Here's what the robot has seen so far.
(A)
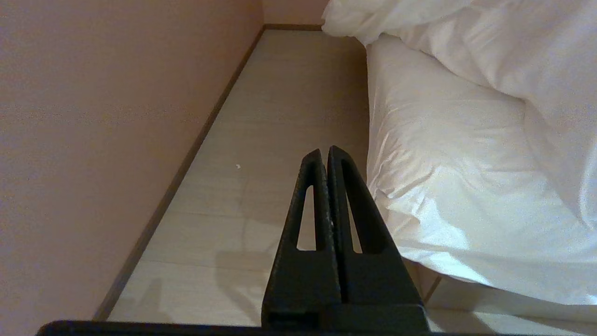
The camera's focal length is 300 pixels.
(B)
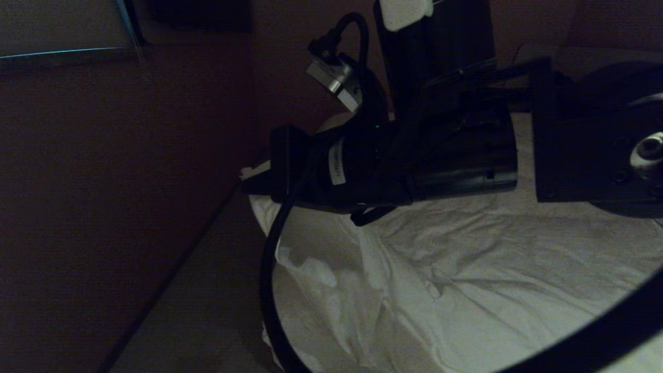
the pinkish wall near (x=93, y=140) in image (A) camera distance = 73.9 centimetres.
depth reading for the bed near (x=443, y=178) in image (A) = 44.4 centimetres.
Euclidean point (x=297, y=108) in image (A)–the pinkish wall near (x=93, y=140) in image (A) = 95.5 centimetres.
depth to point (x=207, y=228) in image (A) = 101.8 centimetres.
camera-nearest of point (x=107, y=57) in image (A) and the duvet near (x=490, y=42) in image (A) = The duvet near (x=490, y=42) in image (A).
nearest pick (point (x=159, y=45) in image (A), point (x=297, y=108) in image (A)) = Point (x=159, y=45) in image (A).
